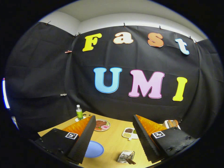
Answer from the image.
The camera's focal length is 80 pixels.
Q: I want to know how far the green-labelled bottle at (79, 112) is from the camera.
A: 68.2 cm.
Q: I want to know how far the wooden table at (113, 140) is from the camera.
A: 45.0 cm.
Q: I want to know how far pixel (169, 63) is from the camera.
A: 61.0 cm.
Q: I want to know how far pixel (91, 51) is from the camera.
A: 90.8 cm.
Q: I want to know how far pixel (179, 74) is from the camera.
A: 57.4 cm.
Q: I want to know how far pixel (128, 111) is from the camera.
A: 79.9 cm.
